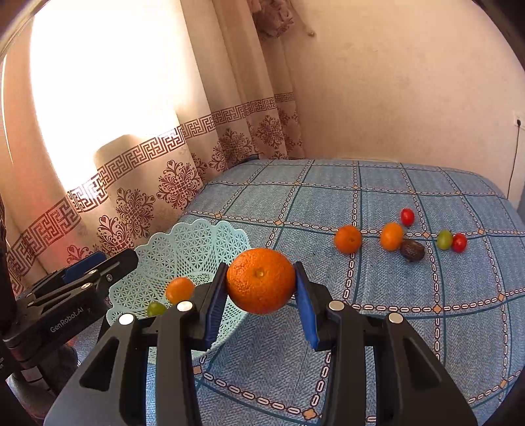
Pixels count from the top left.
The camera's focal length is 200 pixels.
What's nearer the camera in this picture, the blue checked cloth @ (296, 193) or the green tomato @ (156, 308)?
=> The green tomato.
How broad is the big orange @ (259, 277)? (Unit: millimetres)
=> Roughly 35 mm.
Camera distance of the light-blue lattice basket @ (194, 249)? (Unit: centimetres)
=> Roughly 29.7 cm.
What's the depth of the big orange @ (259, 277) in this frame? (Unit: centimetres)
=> Roughly 9.6 cm.
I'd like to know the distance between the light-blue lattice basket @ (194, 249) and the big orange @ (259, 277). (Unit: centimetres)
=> Roughly 22.6 cm.
